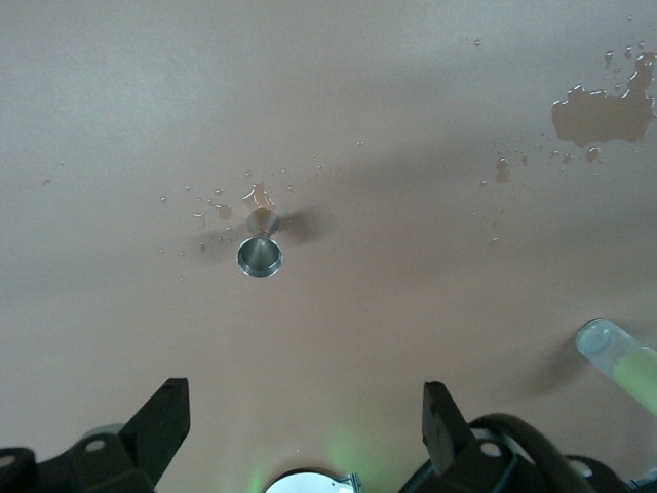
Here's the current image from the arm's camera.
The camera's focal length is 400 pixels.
The straight-line distance between the surface at (130, 281) and the surface at (309, 194) is 267 millimetres.
The surface at (288, 274) sits 557 millimetres from the camera.
Straight-line distance, the surface at (16, 172) to the surface at (400, 270): 498 millimetres.
The distance of the surface at (32, 331) from the surface at (288, 274) is about 359 millimetres.
The range from the camera to the surface at (32, 331) is 540 millimetres.
The surface at (309, 194) appears at a camera distance of 516 millimetres.
The surface at (252, 113) appears at a camera distance of 470 millimetres.
